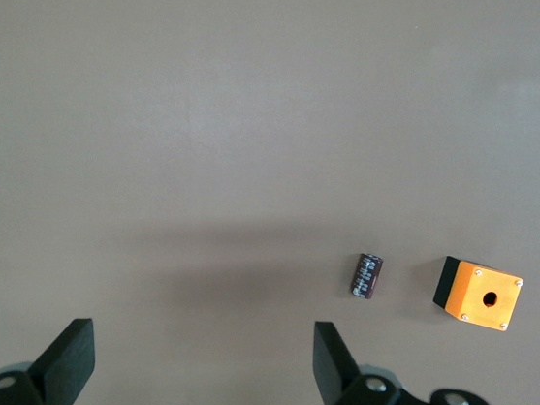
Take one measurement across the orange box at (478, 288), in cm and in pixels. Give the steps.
True size: about 7.9 cm
Edge pixels: (467, 321), (486, 266)
Size in the image = sqrt((486 - 467)^2 + (321 - 266)^2) = 58 px
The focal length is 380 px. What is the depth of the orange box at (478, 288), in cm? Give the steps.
Depth = focal length * true size / size in the image = 380 * 7.9 / 58 = 51.8 cm
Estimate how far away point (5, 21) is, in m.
0.519
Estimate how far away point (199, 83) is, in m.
0.533
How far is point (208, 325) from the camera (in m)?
0.568
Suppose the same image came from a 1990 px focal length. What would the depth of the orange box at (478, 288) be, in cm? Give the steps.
Depth = focal length * true size / size in the image = 1990 * 7.9 / 58 = 271.1 cm
